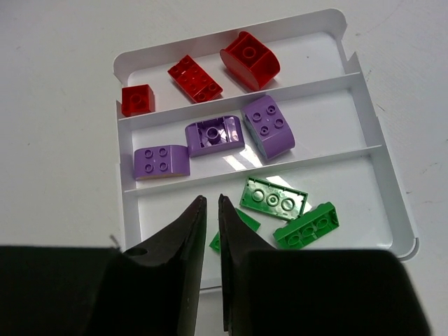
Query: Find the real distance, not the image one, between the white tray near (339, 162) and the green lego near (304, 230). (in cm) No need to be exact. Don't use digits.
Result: nine centimetres
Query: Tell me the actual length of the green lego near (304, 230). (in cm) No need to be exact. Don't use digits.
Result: six centimetres
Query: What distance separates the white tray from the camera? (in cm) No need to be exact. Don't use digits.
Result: twenty-nine centimetres
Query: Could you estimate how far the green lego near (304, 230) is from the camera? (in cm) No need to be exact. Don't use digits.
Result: twenty-six centimetres
